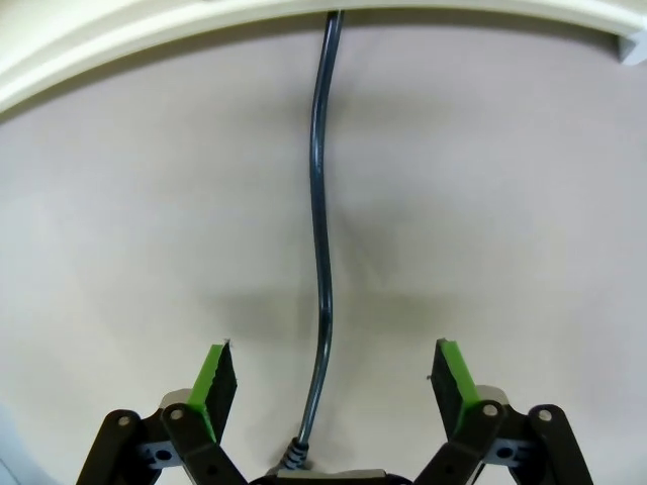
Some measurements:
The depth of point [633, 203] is 15 cm.
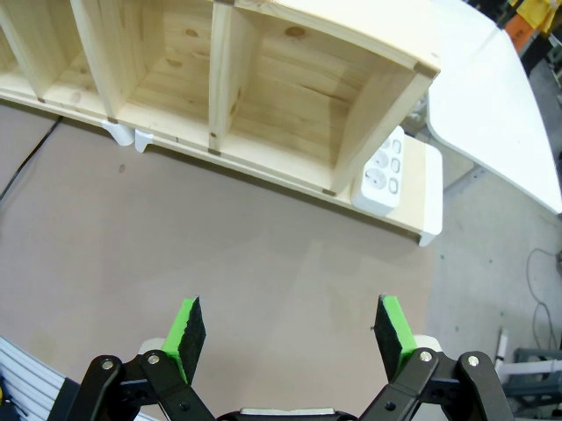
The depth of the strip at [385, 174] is 49 cm.
